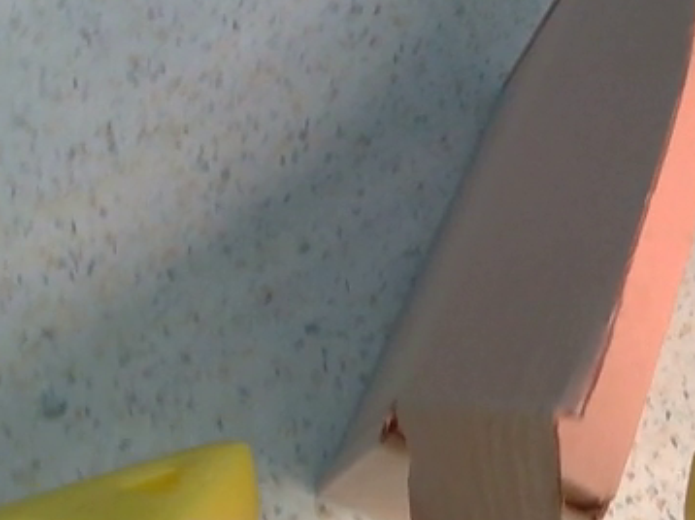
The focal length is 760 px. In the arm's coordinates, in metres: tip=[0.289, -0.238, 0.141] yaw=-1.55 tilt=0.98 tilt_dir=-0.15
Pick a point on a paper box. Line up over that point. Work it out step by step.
Paper box: at (562, 177)
Spot straight below the gripper: (455, 492)
Error right in the image ~ 0.015 m
Error up in the image ~ 0.048 m
Image right, in the arm's axes = (cos(yaw), sin(yaw)) = (cos(-1.55), sin(-1.55)) = (0.021, -1.000)
Image up, in the arm's axes = (-sin(yaw), cos(yaw)) = (1.000, 0.021)
Move = error right * image right + error up * image up = 0.015 * (0.021, -1.000) + 0.048 * (1.000, 0.021) = (0.048, -0.014) m
Target = tip + move = (0.289, -0.238) + (0.048, -0.014) = (0.337, -0.252) m
Length of the move = sqrt(0.048**2 + (-0.014)**2) = 0.050 m
Lined up before the move (within 0.02 m)? 0.050 >= 0.02, so no
